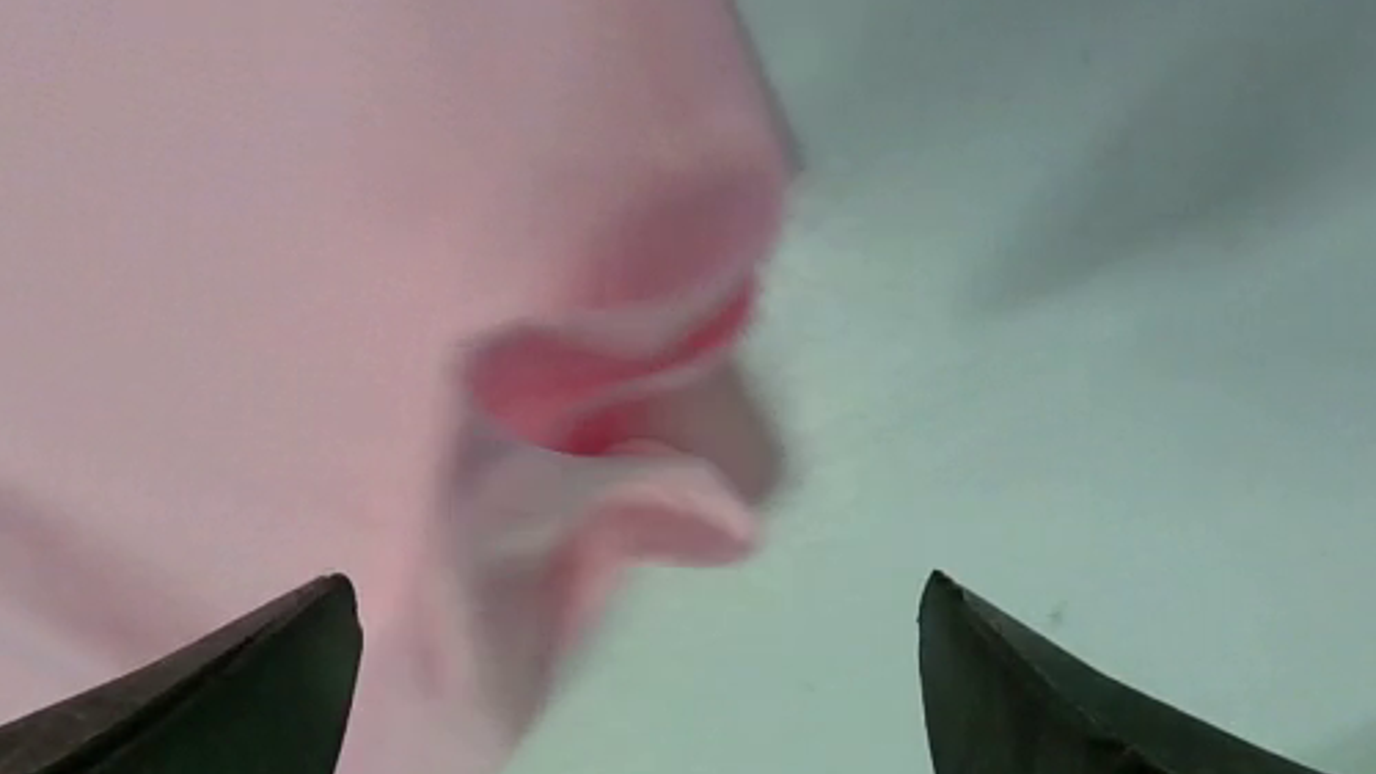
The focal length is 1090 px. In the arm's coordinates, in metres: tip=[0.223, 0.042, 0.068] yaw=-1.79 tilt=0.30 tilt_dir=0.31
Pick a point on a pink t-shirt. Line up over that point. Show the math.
Pink t-shirt: at (273, 196)
Spot straight below the gripper: (689, 412)
Offset right in the image ≈ -0.068 m
Offset up in the image ≈ 0.037 m
Image right, in the arm's axes = (cos(yaw), sin(yaw)) = (cos(-1.79), sin(-1.79)) = (-0.217, -0.976)
Image up, in the arm's axes = (-sin(yaw), cos(yaw)) = (0.976, -0.217)
Move = offset right * image right + offset up * image up = -0.068 * (-0.217, -0.976) + 0.037 * (0.976, -0.217) = (0.051, 0.058) m
Goal = tip + move = (0.223, 0.042) + (0.051, 0.058) = (0.274, 0.100) m
Distance to move = sqrt(0.051^2 + 0.058^2) = 0.077 m
Lined up before the move (within 0.02 m)? 0.077 >= 0.02, so no
